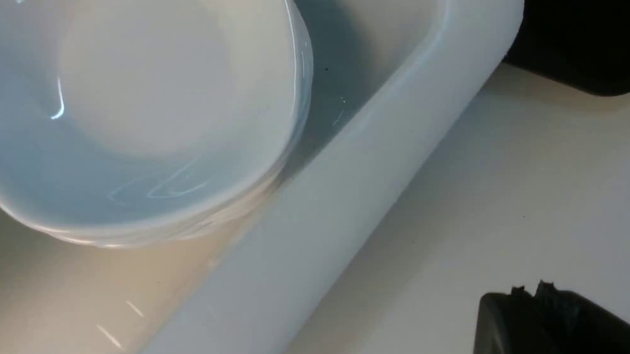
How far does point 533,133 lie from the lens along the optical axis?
0.296 meters

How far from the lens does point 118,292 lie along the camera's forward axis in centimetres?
29.9

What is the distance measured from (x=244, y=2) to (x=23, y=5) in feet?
0.281

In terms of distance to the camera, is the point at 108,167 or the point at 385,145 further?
the point at 108,167

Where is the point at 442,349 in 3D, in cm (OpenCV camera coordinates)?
(6.5, 8.8, 29.0)

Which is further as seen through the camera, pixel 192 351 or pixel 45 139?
pixel 45 139

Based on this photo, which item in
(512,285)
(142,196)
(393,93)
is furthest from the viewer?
(512,285)

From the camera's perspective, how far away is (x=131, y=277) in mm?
299

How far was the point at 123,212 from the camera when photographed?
0.681 feet

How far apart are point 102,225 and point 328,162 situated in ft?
0.304

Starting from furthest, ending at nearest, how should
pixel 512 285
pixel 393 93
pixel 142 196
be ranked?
pixel 512 285, pixel 142 196, pixel 393 93

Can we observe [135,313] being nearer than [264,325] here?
No

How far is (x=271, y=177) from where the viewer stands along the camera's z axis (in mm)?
204

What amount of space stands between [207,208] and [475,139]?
0.158 m

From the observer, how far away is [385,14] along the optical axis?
20.2cm

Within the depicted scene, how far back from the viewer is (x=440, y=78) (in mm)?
156

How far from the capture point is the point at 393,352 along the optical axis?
0.291 m

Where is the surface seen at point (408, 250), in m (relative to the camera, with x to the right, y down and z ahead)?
(0.048, 0.038, 0.295)

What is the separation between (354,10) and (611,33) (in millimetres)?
149

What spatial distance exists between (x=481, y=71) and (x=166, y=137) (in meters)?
0.125

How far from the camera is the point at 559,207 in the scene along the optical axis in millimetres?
293

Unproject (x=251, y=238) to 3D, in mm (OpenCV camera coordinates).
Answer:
(-18, 17, 159)

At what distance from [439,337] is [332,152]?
171 mm
